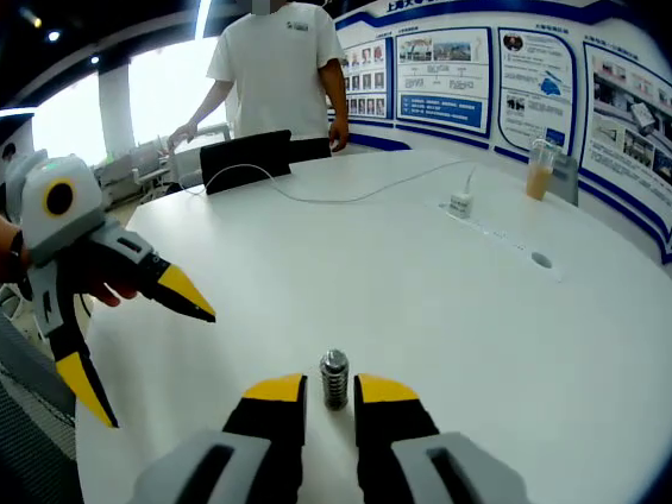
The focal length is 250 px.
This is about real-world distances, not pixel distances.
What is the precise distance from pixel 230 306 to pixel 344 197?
0.31 meters

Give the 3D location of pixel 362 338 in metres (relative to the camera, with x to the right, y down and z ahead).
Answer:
(0.022, 0.073, 0.204)

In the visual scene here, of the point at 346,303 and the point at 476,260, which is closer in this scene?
the point at 346,303

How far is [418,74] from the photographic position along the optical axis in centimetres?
206.7

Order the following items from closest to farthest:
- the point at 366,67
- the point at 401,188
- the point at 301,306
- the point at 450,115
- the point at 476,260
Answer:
the point at 301,306 → the point at 476,260 → the point at 401,188 → the point at 450,115 → the point at 366,67

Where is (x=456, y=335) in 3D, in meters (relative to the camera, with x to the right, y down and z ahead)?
(0.109, 0.075, 0.199)

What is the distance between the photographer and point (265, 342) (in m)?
0.20

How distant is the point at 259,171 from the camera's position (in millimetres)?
582

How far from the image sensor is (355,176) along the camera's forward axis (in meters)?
0.60

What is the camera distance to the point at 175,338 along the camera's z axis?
194mm

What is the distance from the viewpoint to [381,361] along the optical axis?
182mm

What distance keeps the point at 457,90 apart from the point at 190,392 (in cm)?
263.2

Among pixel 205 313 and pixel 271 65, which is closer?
pixel 205 313

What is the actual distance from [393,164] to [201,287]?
654 millimetres

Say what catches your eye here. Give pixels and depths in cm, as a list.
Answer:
- person [277,71]: 72.0 cm

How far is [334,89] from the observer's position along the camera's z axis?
78.7cm

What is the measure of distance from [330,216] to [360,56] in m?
3.41

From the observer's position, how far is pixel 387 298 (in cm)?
24.4
